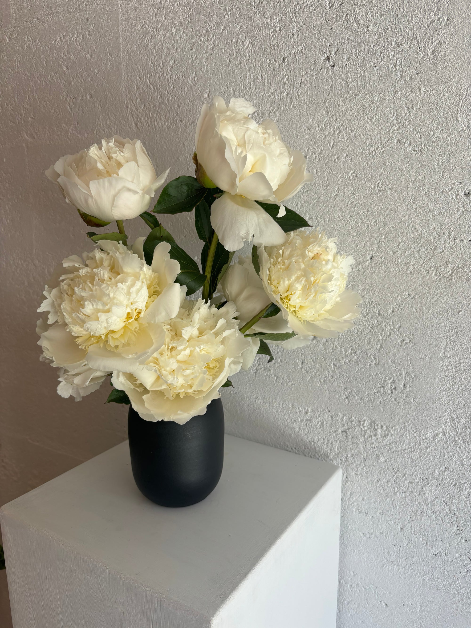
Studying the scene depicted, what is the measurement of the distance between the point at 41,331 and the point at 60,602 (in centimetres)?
41

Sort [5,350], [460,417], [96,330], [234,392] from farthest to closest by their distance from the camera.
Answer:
[5,350]
[234,392]
[460,417]
[96,330]

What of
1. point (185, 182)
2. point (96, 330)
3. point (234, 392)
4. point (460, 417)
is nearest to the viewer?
point (96, 330)

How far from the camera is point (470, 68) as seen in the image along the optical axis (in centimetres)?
66

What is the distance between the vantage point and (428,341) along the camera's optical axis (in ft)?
2.47

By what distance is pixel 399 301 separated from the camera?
0.77 meters

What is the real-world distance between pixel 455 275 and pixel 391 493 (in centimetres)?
39

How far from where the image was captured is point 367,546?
0.87m

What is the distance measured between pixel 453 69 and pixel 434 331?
1.26 ft

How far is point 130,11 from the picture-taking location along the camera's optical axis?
35.8 inches

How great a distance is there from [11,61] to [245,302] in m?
0.86

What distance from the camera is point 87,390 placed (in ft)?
2.16

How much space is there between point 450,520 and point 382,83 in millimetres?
713

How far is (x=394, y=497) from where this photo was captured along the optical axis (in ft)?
2.69

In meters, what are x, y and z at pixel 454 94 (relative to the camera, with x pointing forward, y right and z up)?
(0.67, 0.32, 0.32)

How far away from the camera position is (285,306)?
0.61 metres

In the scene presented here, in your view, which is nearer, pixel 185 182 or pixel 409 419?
pixel 185 182

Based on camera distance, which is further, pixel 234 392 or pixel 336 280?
pixel 234 392

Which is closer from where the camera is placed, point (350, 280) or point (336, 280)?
point (336, 280)

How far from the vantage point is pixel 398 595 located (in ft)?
2.78

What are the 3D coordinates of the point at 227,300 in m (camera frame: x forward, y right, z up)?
(0.69, -0.01, 0.02)

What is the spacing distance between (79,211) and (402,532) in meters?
0.75

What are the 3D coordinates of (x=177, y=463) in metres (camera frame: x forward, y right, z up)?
(0.70, -0.09, -0.22)
